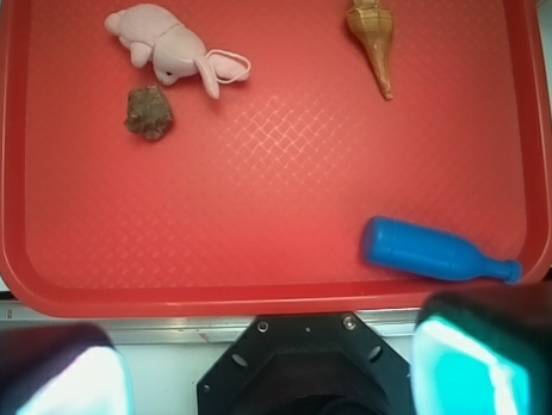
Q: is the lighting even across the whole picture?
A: no, the bottom corners are overexposed
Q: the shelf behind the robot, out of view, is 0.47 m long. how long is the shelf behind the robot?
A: the shelf behind the robot is 0.47 m long.
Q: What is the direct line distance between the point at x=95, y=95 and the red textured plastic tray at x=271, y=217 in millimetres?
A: roughly 163 millimetres
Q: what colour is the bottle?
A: blue
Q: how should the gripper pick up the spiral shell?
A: grip it gently around the thicker part, since the narrow tip could chip.
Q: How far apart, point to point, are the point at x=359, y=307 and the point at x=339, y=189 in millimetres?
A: roughly 86 millimetres
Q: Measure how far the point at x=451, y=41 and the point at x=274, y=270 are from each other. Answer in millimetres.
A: roughly 226 millimetres
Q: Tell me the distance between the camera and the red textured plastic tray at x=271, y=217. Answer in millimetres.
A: roughly 291 millimetres
